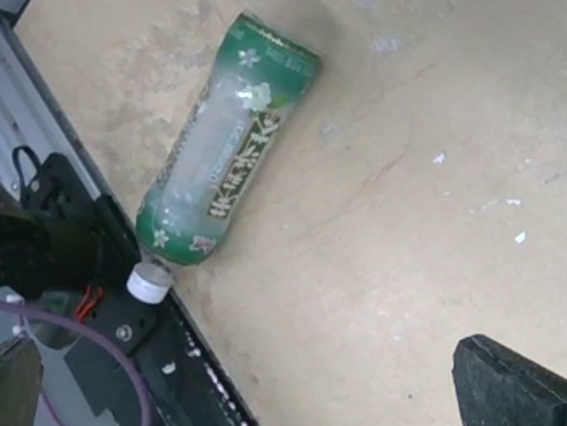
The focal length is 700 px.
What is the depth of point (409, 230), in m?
0.457
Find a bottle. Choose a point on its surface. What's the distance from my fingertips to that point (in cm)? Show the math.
Where the fingertips would meet: at (245, 348), depth ≈ 15.0 cm
Bottle: at (266, 68), depth ≈ 45.1 cm
Ahead = object depth - fingertip depth = 45.1 - 15.0 = 30.1 cm
Right of the fingertips ≈ 1.0 cm
Down from the fingertips ≈ -14.8 cm
Straight-line distance = √(ahead² + right² + down²) = √(30.1² + 1.0² + (-14.8)²) = 33.6 cm
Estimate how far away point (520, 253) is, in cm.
41.6
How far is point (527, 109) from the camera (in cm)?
41.4
